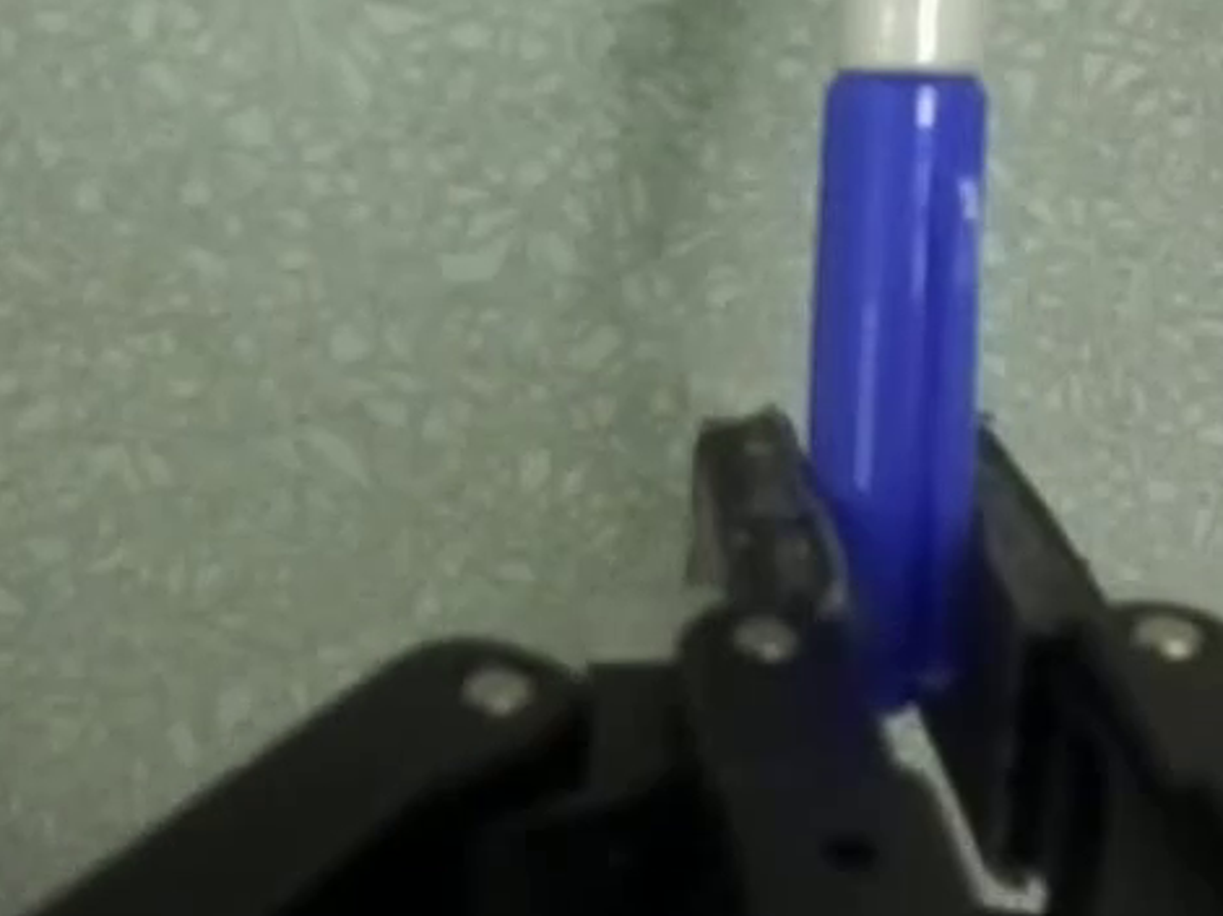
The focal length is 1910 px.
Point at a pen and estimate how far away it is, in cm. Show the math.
Location: (893, 300)
Edge pixels: (840, 36), (978, 41)
Size in the image = √((978 − 840)² + (41 − 36)²) = 138 px
Real size ≈ 1.1 cm
Depth = focal length × real size / size in the image = 1910 × 1.1 / 138 = 15.2 cm
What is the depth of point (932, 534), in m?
0.152
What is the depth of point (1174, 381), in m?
0.226
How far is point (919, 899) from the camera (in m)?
0.094
